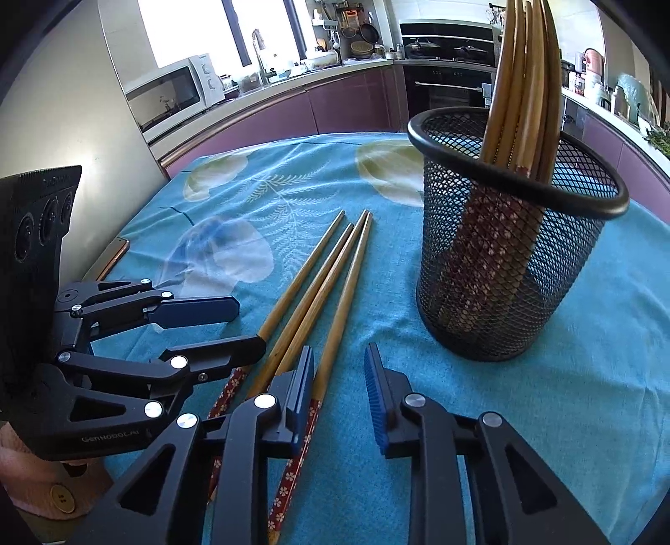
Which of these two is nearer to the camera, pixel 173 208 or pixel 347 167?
pixel 347 167

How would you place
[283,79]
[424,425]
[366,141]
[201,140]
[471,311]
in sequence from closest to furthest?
[424,425] → [471,311] → [366,141] → [201,140] → [283,79]

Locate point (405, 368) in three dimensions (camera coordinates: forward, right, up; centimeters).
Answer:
(12.1, 3.4, -3.9)

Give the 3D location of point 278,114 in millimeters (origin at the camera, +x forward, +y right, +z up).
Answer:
(780, -216, 654)

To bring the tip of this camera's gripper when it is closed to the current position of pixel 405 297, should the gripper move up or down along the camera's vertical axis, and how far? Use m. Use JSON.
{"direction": "up", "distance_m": 0.033}

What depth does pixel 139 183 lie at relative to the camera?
1.247 ft

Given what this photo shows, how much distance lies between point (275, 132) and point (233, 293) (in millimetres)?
870

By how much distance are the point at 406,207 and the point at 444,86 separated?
88.22 inches

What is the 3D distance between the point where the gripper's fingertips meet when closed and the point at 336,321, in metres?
0.02

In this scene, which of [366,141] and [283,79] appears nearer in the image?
[366,141]

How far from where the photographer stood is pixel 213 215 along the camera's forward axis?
258 mm

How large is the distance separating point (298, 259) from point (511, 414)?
0.17m

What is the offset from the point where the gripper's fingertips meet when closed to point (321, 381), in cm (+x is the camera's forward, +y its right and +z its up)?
(-0.7, -0.9, -0.9)

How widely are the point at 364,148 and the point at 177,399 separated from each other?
0.950 ft

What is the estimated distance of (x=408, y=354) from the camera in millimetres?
125

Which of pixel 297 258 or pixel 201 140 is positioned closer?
pixel 297 258

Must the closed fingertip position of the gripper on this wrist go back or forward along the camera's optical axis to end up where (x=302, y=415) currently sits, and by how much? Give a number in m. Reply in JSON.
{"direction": "back", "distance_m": 0.049}

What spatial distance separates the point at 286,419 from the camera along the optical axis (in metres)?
0.07

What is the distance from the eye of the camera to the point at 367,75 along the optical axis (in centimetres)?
128.6

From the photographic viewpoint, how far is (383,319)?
0.462ft

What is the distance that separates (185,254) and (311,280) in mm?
149

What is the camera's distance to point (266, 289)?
6.80 inches

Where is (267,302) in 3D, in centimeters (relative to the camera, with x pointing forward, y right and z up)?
(16.5, -4.6, -0.8)

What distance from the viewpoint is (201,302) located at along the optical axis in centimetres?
14.1

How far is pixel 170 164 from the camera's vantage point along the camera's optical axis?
1.648 ft

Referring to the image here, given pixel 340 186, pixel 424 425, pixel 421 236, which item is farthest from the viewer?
pixel 340 186

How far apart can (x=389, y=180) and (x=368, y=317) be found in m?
0.15
